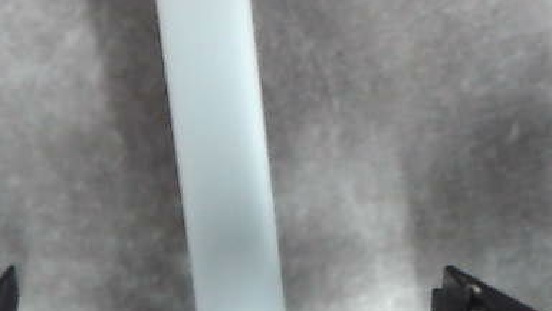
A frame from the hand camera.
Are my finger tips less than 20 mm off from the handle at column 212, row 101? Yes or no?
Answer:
no
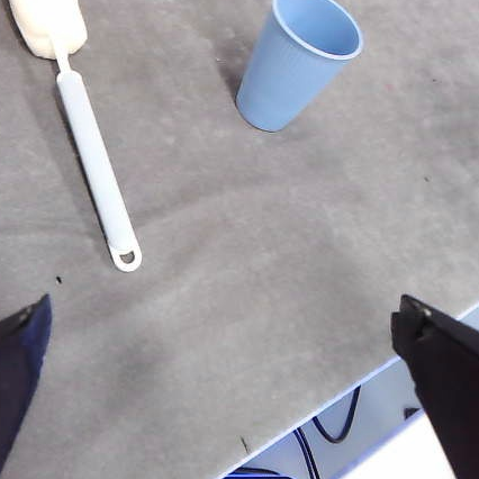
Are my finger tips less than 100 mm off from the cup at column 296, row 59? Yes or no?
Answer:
no
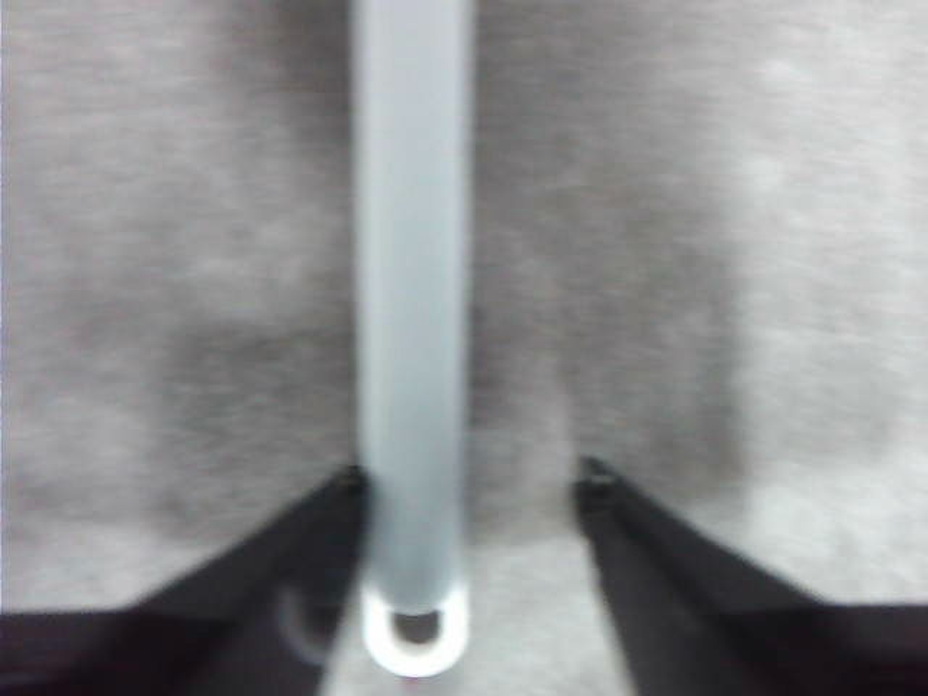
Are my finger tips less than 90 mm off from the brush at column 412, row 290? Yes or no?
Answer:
yes
